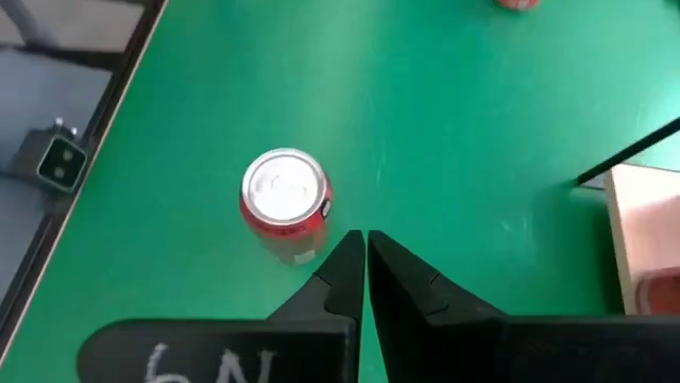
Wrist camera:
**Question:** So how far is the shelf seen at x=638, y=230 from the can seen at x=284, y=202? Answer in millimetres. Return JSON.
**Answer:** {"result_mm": 319}

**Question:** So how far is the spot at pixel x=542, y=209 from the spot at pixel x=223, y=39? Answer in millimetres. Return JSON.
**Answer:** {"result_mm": 418}

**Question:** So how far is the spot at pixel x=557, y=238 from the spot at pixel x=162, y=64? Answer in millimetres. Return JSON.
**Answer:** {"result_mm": 481}

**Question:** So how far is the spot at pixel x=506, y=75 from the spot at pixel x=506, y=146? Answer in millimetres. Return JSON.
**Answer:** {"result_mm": 103}

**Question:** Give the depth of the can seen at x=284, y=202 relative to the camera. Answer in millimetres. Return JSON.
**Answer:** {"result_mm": 222}

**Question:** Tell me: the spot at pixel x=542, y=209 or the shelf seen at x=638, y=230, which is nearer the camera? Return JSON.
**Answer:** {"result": "shelf seen at x=638, y=230"}

